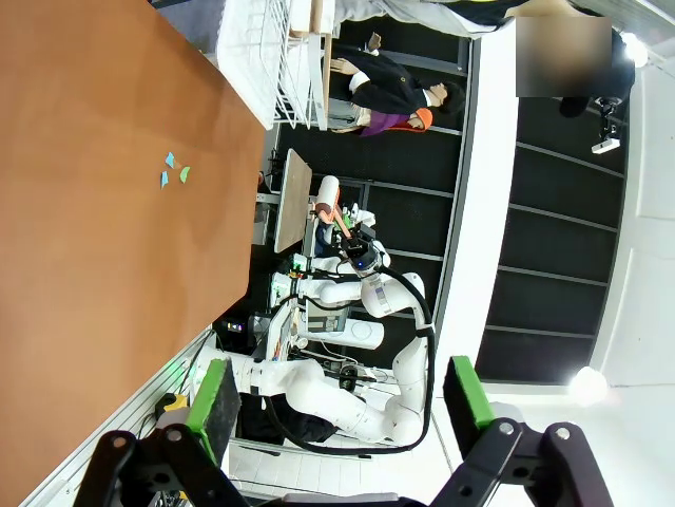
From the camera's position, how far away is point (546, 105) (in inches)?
137.44

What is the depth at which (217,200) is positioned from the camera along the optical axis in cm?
85.5

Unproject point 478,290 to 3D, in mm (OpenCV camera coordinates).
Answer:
(1474, 332, 3809)

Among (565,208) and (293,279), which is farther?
(565,208)

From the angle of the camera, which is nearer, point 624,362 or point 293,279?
point 293,279

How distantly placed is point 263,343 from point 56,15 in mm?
2161

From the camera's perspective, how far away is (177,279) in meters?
0.69

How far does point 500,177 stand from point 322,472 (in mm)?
3189

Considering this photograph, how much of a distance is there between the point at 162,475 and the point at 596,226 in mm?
4687

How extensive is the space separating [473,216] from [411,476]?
8.243ft

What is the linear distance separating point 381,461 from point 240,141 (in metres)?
2.81

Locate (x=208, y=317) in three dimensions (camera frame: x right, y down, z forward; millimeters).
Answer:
(-314, 142, 890)

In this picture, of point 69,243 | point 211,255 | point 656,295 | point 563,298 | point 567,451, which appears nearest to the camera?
point 567,451

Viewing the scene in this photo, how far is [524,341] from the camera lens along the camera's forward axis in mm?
3950

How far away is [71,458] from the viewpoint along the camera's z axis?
449mm

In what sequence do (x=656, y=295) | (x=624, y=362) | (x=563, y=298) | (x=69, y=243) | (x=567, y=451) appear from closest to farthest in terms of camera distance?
(x=567, y=451) → (x=69, y=243) → (x=656, y=295) → (x=624, y=362) → (x=563, y=298)

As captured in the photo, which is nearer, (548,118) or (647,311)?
(647,311)

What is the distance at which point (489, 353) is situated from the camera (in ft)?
13.13

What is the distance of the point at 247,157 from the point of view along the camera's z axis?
3.433ft

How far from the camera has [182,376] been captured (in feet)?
3.12

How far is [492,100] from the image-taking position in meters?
3.44

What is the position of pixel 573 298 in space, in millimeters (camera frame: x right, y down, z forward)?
(2718, 451, 3816)

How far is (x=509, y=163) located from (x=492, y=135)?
0.34m
